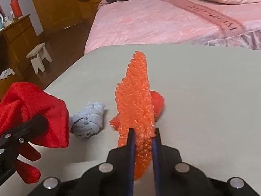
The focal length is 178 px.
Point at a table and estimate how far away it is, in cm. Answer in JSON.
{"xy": [229, 118], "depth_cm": 24.4}
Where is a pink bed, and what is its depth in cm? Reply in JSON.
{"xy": [201, 16], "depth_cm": 81.2}
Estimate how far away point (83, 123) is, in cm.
25.3
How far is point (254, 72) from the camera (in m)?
0.31
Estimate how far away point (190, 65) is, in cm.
37.0
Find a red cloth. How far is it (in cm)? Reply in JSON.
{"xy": [26, 112], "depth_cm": 15.5}
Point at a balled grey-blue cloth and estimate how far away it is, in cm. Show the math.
Position in the image: (88, 119)
Edges: (81, 109), (97, 133)
Apparent size = √((97 - 81)² + (133 - 109)²) = 29 px
Physical size ≈ 4.5 cm
Depth = focal length × physical size / apparent size = 178 × 4.5 / 29 = 27.6 cm
